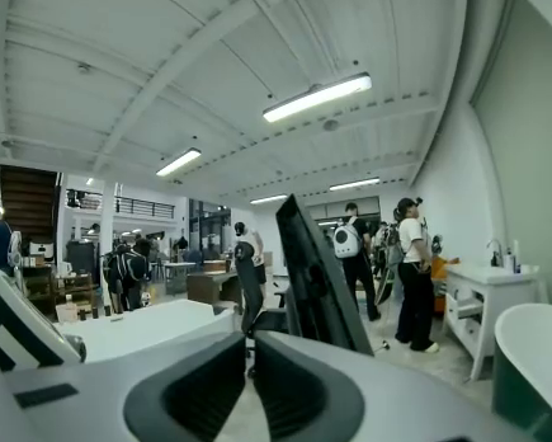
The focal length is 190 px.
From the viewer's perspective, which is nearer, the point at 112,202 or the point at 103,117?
the point at 103,117

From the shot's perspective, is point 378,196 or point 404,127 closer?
point 404,127

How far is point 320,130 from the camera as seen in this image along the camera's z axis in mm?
2711

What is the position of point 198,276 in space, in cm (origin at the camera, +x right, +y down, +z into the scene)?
(-101.8, 73.2, 232.9)

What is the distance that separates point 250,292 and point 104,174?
12.979 feet

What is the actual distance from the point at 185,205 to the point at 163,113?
3.07 m

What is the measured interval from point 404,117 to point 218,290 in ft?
12.79

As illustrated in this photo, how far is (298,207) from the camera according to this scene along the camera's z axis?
0.865 feet

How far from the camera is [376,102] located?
91.02 inches

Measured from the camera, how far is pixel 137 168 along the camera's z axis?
3332 mm

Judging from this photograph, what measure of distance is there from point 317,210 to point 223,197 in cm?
250.3

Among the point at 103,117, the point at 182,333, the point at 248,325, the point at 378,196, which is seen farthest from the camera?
the point at 378,196

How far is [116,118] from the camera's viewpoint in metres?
1.93

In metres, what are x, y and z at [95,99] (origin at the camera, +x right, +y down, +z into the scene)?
(-2.079, -1.521, 1.493)

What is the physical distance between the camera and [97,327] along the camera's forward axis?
2.760 ft

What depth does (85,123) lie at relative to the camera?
1.78 meters

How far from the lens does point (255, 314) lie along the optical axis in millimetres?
1441

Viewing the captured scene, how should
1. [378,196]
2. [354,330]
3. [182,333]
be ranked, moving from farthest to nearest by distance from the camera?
[378,196], [182,333], [354,330]

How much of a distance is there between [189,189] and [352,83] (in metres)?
4.08

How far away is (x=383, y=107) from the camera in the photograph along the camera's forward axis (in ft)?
7.59

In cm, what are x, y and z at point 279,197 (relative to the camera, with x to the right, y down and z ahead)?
(10.4, -60.8, 495.5)

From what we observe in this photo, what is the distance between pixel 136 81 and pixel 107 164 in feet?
8.28

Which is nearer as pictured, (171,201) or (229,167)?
(229,167)
